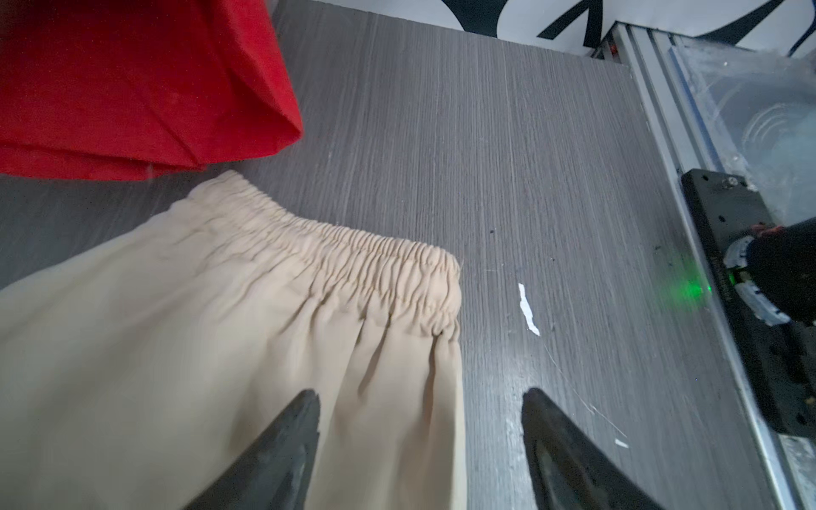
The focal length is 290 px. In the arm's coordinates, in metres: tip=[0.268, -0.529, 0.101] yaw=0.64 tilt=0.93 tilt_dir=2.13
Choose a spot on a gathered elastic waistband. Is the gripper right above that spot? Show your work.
Gathered elastic waistband: at (409, 270)
Going straight down, the gripper lands at: (397, 405)
Offset right in the image ≈ 0.004 m
Offset up in the image ≈ 0.071 m
Image right, in the arm's axes = (cos(yaw), sin(yaw)) = (cos(0.64), sin(0.64)) = (0.802, 0.597)
Image up, in the arm's axes = (-sin(yaw), cos(yaw)) = (-0.597, 0.802)
Move = offset right · image right + offset up · image up = 0.004 · (0.802, 0.597) + 0.071 · (-0.597, 0.802) = (-0.039, 0.059) m
Goal = tip + move = (0.268, -0.529) + (-0.039, 0.059) = (0.229, -0.470) m
Length of the move = √((-0.039)² + 0.059²) = 0.071 m
Lined up (within 0.02 m)? 0.071 ≥ 0.02, so no
